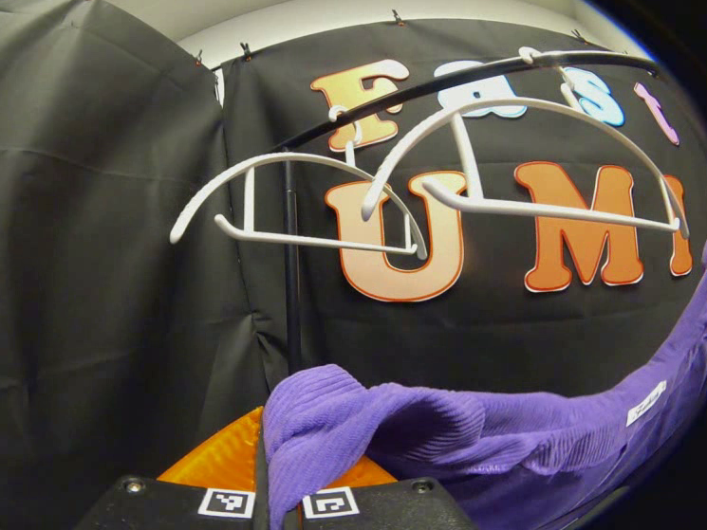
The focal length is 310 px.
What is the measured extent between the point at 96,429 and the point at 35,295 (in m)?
0.260

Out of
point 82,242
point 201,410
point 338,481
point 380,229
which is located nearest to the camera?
point 338,481

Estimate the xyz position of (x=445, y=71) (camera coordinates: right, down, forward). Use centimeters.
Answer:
(28.1, -55.8, 61.4)

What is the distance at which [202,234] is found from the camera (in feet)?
2.088

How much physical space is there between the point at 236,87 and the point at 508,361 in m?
1.135

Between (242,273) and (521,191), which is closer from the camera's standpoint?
(521,191)

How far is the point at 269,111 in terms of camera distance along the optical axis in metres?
0.731

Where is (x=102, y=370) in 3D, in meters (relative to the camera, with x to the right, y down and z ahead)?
(-0.380, 0.194, 0.325)

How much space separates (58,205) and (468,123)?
79.3 centimetres

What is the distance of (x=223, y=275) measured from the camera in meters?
0.687

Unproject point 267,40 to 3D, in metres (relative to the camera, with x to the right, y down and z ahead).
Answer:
(-0.228, -0.893, 0.746)

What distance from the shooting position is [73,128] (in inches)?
11.72

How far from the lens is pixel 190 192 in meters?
0.612

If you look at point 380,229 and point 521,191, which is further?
point 380,229

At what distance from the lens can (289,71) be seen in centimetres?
71.8

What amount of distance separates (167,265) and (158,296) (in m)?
0.076

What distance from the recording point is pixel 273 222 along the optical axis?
2.408 feet

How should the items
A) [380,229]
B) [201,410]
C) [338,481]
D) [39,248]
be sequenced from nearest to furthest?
[338,481] → [39,248] → [201,410] → [380,229]

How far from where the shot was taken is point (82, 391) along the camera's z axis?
27.5cm

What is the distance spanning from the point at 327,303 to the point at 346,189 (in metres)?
0.316

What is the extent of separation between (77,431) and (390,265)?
2.287 ft

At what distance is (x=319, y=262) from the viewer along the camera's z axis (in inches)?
28.77
